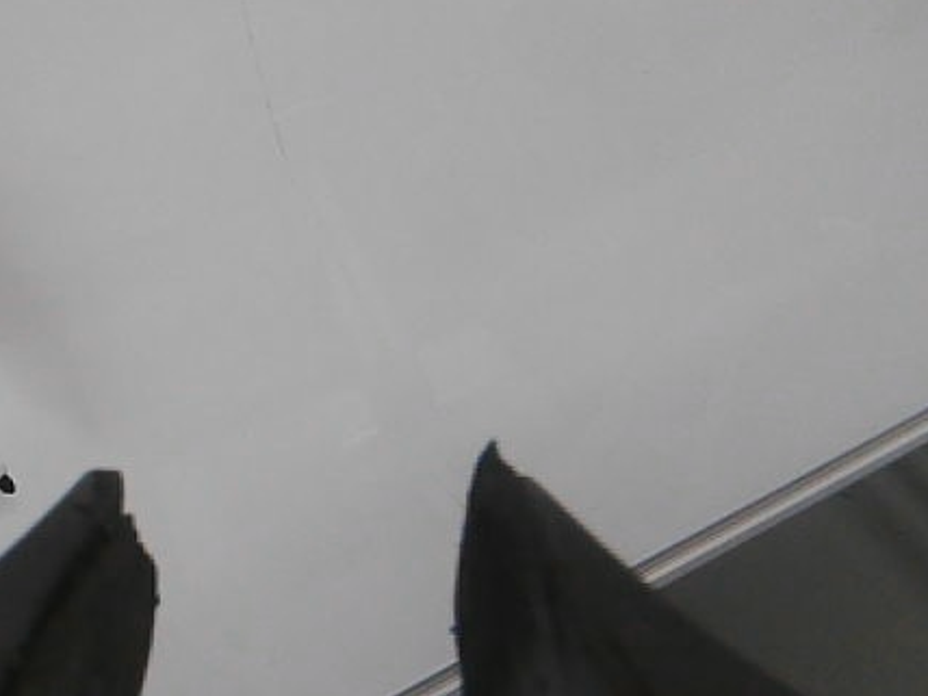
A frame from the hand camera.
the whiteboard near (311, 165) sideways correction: 4 mm to the right
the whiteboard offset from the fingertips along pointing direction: 245 mm
